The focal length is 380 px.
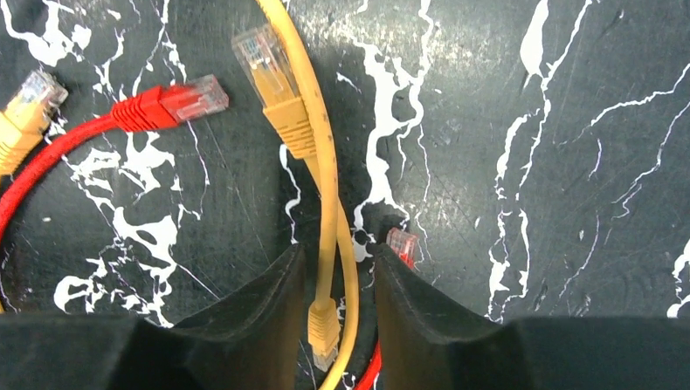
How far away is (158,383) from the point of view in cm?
4.0

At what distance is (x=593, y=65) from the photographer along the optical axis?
146mm

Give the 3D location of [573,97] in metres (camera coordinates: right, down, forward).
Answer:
(0.090, -0.039, 0.150)

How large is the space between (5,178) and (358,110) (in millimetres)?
149

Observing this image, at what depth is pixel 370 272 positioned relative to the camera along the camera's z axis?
0.562 ft

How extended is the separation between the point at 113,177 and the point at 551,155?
18.2cm

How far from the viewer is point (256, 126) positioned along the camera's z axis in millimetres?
151

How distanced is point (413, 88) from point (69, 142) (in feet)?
0.450

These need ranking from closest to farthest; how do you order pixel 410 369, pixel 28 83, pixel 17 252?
1. pixel 410 369
2. pixel 28 83
3. pixel 17 252

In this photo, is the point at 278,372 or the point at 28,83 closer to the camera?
the point at 278,372

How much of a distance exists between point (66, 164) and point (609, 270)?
0.243 metres

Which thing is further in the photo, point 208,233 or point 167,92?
point 208,233

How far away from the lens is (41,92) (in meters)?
0.135

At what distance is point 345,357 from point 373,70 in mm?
129

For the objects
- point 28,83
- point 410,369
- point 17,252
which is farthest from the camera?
point 17,252

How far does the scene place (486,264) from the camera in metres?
0.171

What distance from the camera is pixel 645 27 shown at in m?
0.142

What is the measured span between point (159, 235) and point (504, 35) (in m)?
0.163

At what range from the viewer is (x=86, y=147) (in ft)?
0.502

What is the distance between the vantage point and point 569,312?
0.589 ft

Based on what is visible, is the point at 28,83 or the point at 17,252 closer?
the point at 28,83

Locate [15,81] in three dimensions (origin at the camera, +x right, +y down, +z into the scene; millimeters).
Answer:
(-127, -44, 145)

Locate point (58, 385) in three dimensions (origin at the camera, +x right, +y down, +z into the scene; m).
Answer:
(-0.023, 0.016, 0.030)
